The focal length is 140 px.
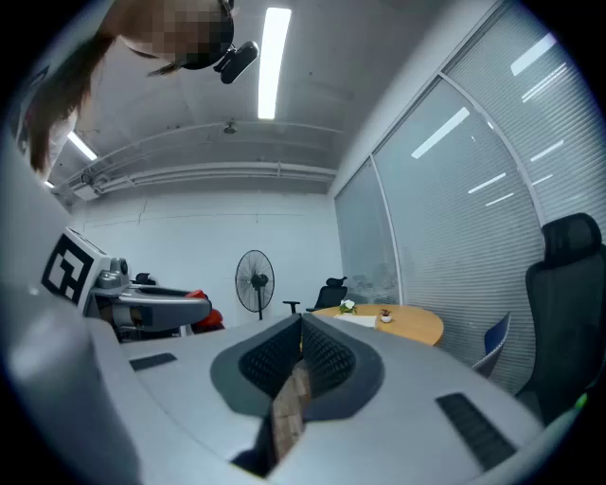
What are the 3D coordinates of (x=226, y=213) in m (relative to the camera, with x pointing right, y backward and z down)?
(-1.404, -2.321, -0.530)

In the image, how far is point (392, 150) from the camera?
1.177 m

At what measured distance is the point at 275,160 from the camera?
253.8 cm

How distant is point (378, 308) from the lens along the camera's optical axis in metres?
1.130

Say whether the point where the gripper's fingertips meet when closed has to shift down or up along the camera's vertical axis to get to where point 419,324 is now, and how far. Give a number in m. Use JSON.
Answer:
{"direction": "down", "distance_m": 0.416}

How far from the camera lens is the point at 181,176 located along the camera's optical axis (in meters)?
1.866

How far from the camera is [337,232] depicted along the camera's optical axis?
2468 millimetres

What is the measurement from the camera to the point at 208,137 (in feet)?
6.486

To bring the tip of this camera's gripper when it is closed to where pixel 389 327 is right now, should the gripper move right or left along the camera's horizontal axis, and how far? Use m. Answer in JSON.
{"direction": "right", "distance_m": 0.497}

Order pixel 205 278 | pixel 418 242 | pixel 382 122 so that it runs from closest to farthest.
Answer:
pixel 418 242, pixel 382 122, pixel 205 278

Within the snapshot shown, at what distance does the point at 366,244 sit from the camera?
167.8 centimetres

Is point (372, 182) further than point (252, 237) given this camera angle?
No

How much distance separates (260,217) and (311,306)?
1.737m

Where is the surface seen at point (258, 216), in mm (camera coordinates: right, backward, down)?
(-830, -2430, -477)

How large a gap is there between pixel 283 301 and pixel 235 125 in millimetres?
2489

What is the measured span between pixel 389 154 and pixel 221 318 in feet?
5.797

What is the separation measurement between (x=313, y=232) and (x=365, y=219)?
1.037m

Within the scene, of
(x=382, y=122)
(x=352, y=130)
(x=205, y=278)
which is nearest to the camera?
(x=382, y=122)

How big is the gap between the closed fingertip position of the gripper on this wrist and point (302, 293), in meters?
2.248

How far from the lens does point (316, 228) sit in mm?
2553

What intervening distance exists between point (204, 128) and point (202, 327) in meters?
3.235

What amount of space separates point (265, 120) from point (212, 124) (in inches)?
30.08

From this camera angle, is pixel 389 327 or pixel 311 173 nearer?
pixel 389 327

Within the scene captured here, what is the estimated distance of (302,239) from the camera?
2.460 m

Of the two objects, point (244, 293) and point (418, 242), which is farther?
point (244, 293)

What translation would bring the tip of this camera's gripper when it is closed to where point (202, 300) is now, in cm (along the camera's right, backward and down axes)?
(-11.2, -3.1, 1.3)

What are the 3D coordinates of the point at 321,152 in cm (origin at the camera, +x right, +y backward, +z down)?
(32.3, -272.0, -191.1)
